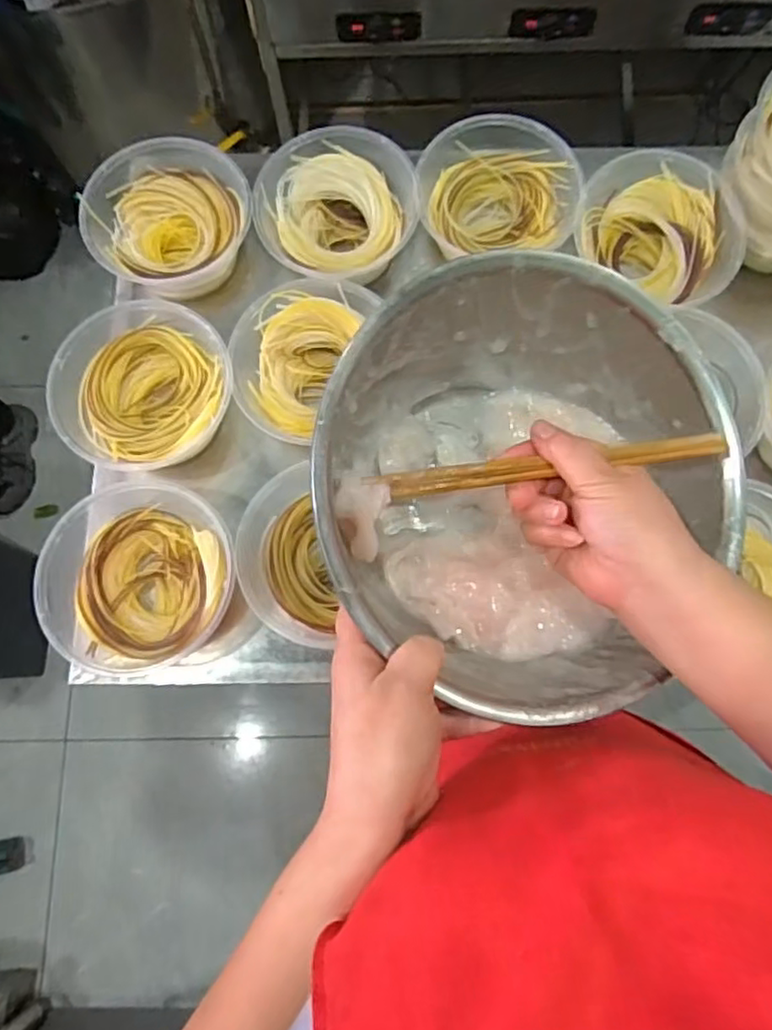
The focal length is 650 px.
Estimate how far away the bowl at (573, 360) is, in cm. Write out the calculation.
Endpoints: (528, 251), (528, 724)
Real size ≈ 29.5 cm
Apparent size = 724 − 251 = 473 px
Depth = focal length × real size ÷ apparent size = 650 × 29.5 ÷ 473 = 40.5 cm
